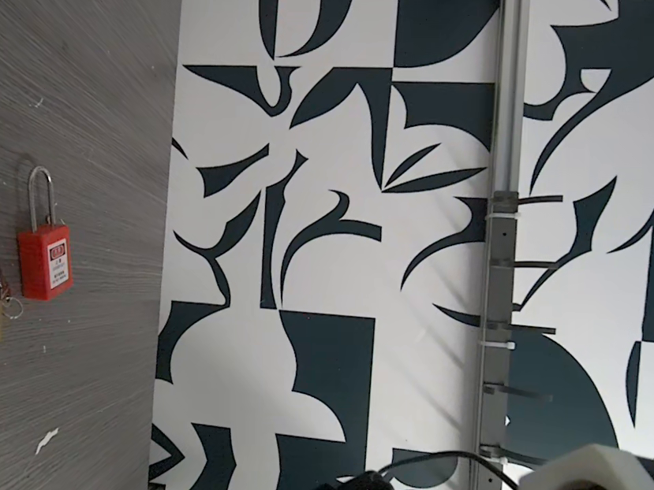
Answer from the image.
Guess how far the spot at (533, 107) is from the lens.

Around 78.2 centimeters

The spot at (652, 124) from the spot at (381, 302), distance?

Around 40.0 centimeters

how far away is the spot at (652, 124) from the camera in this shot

Around 78.3 centimeters

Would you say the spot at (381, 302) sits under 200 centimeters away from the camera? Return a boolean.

True

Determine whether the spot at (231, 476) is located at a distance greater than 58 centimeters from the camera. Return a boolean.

True

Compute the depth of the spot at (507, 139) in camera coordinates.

Around 75.8 centimeters

